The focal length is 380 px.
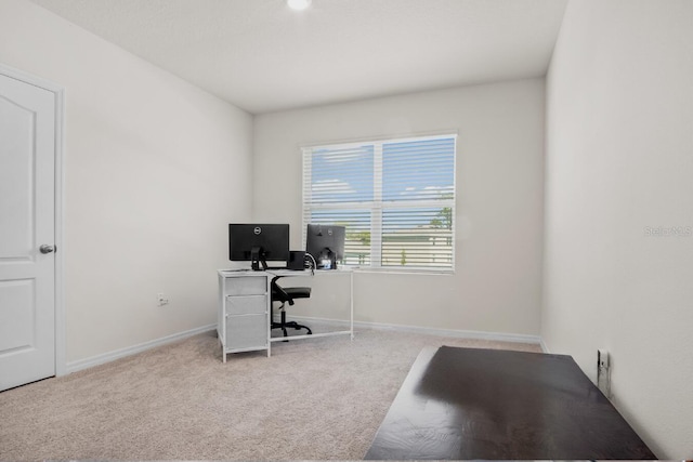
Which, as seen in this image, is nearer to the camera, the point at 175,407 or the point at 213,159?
the point at 175,407

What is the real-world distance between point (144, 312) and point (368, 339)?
7.81 ft

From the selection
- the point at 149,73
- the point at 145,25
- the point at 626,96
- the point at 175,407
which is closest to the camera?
the point at 626,96

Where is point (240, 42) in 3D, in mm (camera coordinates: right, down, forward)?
(-963, -1719, 3475)

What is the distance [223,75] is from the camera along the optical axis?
13.7 feet

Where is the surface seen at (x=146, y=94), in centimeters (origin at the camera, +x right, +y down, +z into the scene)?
(-204, -139, 389)

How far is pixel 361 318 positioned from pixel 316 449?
286 cm

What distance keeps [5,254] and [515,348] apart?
4494 millimetres

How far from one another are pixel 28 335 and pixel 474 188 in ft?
14.4

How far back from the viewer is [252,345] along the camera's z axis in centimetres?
364

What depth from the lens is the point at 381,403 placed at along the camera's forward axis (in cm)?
263

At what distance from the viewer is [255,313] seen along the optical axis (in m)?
3.67

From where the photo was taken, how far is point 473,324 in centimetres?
437

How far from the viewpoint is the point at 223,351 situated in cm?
353

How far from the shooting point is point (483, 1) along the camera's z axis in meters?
2.86

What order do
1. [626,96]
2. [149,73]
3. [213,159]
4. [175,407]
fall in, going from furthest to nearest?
[213,159]
[149,73]
[175,407]
[626,96]

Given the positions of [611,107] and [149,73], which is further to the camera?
[149,73]

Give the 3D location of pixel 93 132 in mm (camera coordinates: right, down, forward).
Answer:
(-2244, -874, 3379)

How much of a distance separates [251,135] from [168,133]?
148 cm

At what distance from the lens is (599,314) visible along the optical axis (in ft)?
6.15

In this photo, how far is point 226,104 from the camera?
5008 mm

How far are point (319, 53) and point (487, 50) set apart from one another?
5.22 feet

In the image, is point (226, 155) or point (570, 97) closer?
point (570, 97)
